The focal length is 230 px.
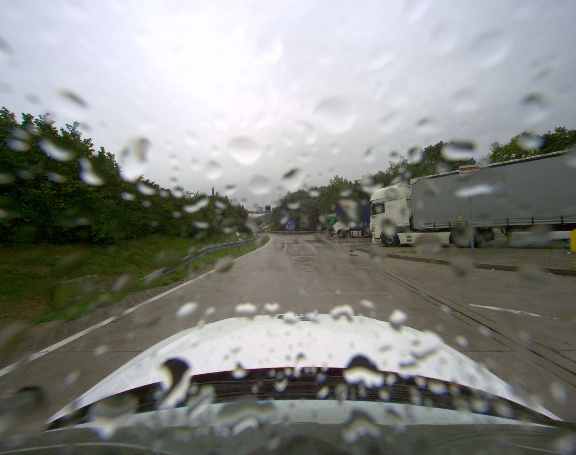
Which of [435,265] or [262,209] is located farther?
[262,209]

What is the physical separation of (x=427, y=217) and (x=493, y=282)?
26.1 ft

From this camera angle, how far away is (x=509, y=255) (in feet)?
25.5

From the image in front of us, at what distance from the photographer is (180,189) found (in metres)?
17.9

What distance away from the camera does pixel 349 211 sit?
29982mm

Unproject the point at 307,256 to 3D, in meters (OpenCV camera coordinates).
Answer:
(1.05, 1.51, 12.17)

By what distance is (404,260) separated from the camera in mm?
9354

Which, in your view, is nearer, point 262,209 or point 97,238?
point 97,238

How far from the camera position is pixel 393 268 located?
8051 millimetres

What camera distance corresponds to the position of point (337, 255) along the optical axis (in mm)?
12619

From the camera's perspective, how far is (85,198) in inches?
380

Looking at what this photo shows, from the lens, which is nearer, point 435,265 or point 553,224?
point 435,265

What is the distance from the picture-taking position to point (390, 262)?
9.28 meters

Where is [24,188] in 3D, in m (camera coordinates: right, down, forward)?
(-8.61, -1.27, 7.80)

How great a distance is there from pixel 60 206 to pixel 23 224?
42.2 inches

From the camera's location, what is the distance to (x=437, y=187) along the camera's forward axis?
12.3 meters

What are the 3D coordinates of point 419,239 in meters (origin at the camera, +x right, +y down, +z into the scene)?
(7.58, 0.66, 13.13)

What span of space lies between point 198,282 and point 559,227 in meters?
14.4

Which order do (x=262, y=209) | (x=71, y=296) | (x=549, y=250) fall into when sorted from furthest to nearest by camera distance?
(x=262, y=209) → (x=549, y=250) → (x=71, y=296)

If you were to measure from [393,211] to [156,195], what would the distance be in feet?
45.8

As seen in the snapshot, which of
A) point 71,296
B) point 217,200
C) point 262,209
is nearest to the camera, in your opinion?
point 71,296

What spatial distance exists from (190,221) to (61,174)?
7992 mm

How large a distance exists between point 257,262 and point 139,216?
21.9 feet
